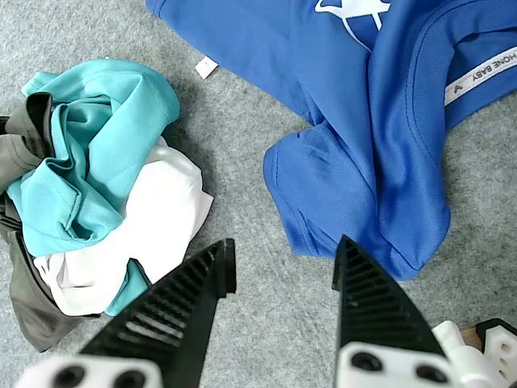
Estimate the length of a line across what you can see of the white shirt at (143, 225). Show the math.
Physical size ≈ 18.5 cm
Opposite edges: (63, 304), (200, 171)
Apparent size = √((200 − 63)² + (304 − 171)²) = 191 px
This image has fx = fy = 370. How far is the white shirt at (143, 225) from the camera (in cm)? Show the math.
Depth = focal length × physical size / apparent size = 370 × 18.5 / 191 = 35.8 cm
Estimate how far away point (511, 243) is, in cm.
24.0
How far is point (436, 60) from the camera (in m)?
0.245
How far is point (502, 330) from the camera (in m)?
0.237
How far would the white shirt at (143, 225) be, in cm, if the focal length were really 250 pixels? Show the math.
Depth = focal length × physical size / apparent size = 250 × 18.5 / 191 = 24.2 cm
